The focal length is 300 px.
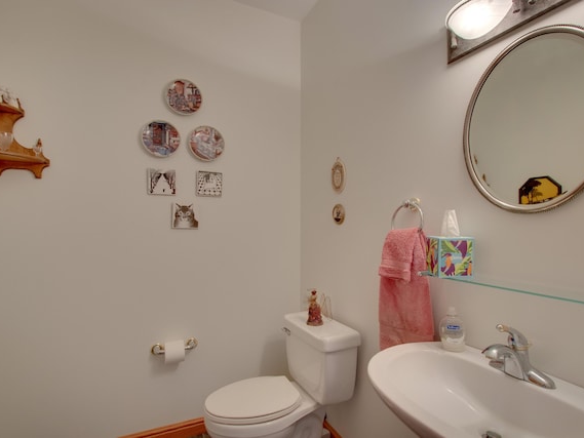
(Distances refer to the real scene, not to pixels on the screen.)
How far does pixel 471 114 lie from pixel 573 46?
0.93ft

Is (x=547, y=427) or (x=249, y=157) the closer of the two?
(x=547, y=427)

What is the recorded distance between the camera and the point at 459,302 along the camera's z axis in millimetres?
1054

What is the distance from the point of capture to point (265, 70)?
207 cm

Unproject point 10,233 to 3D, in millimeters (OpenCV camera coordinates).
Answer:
(-1354, 69, 1499)

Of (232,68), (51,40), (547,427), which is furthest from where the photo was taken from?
(232,68)

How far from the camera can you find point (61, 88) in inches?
62.4

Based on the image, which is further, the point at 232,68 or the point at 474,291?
the point at 232,68

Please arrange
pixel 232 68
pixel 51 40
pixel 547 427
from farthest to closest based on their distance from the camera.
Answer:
pixel 232 68, pixel 51 40, pixel 547 427

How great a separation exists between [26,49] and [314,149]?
62.0 inches

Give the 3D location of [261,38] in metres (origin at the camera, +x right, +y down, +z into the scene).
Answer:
(-0.21, -1.23, 2.07)

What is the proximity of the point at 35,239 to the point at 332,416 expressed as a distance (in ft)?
6.10

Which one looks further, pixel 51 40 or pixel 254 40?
pixel 254 40

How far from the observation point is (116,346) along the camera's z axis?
169cm

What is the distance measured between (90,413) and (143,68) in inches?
75.2

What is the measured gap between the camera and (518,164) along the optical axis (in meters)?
0.89

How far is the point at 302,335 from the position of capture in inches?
61.9

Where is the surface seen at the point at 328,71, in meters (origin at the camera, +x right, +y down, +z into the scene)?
(0.23, -0.90, 1.84)

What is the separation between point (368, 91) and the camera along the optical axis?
4.94ft

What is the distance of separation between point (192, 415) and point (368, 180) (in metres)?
1.72

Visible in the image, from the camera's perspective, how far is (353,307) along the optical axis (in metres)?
1.58

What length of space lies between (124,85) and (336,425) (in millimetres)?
2262

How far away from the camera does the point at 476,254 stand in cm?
99
